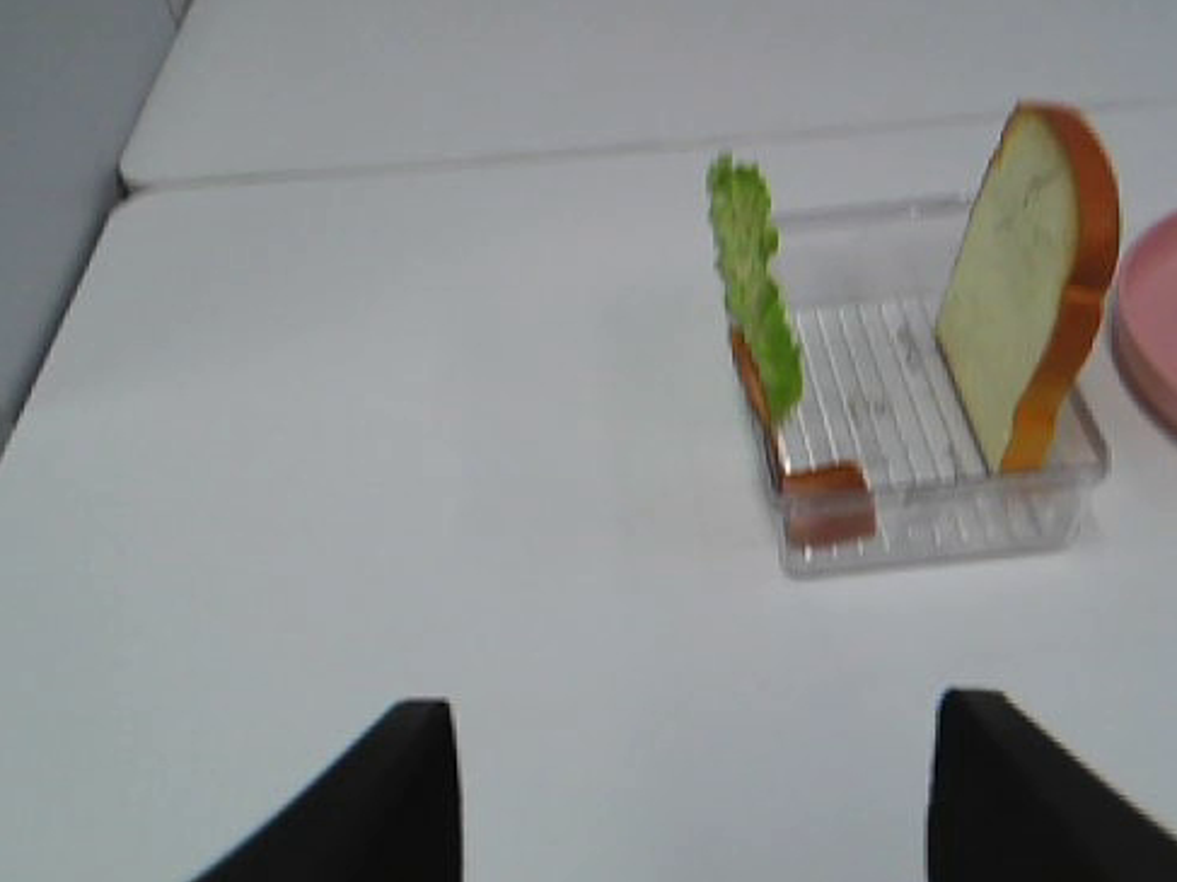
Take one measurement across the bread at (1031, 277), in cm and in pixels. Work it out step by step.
Physical size ≈ 14.4 cm
Edge pixels: (980, 446), (1081, 118)
Size in pixels = √((1081 - 980)² + (446 - 118)²) = 343 px
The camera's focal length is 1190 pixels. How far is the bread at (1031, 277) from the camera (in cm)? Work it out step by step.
Depth = focal length · physical size / size in pixels = 1190 · 14.4 / 343 = 50.0 cm
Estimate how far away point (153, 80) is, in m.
0.808
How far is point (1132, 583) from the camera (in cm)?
48.2
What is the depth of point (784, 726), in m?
0.441
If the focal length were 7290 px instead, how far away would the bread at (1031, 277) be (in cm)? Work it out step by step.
Depth = focal length · physical size / size in pixels = 7290 · 14.4 / 343 = 306.1 cm
